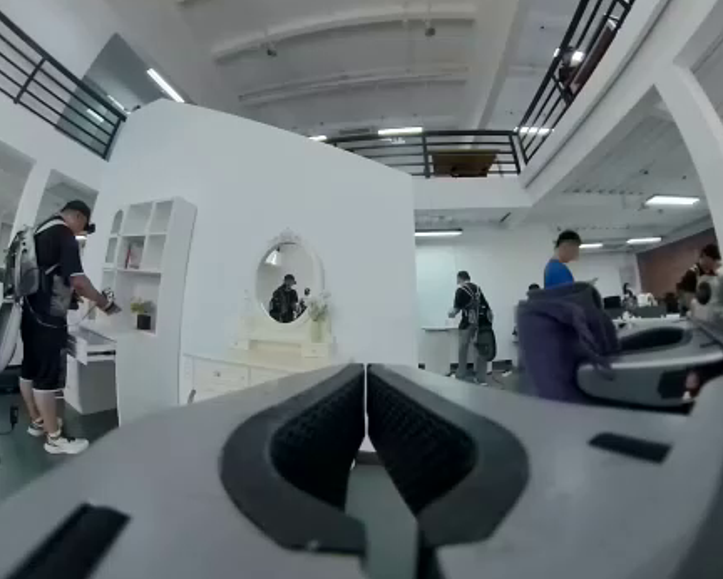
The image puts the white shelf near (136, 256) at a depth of 185 cm.
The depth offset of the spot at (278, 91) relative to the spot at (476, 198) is 158 cm.
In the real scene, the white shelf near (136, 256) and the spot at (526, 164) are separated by 502 cm, point to point.
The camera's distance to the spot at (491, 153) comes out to 329 cm.
